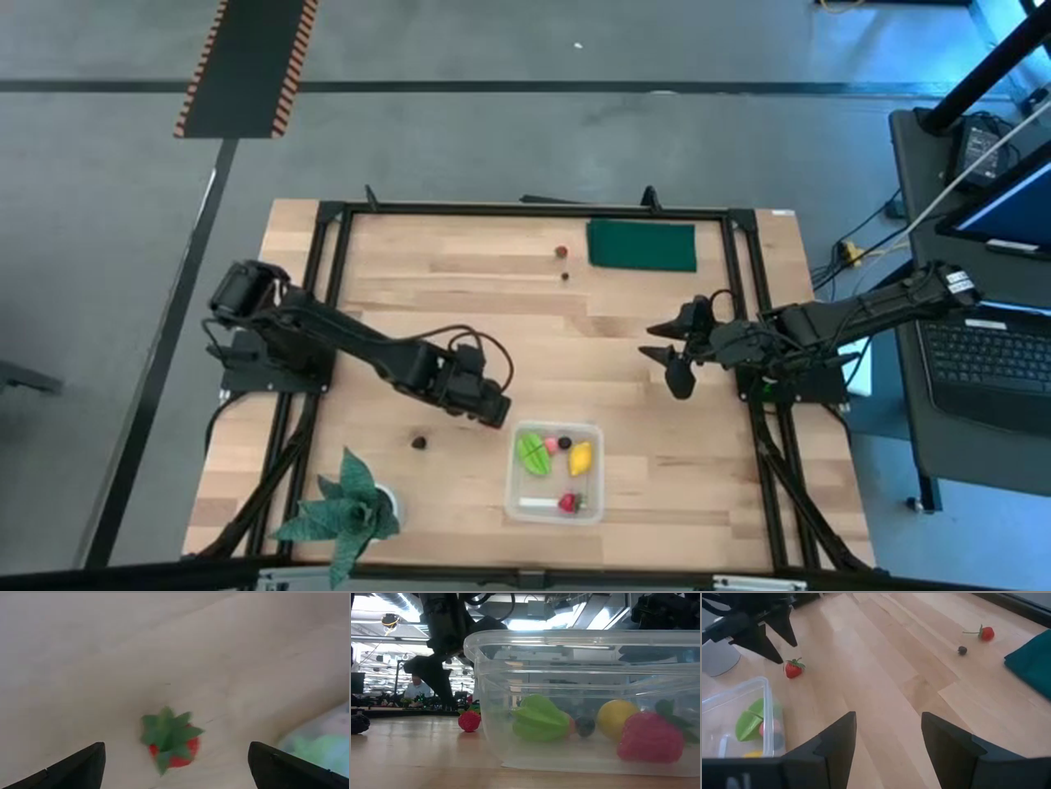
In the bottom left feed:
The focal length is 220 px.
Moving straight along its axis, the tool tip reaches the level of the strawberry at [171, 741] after 3.2 cm.
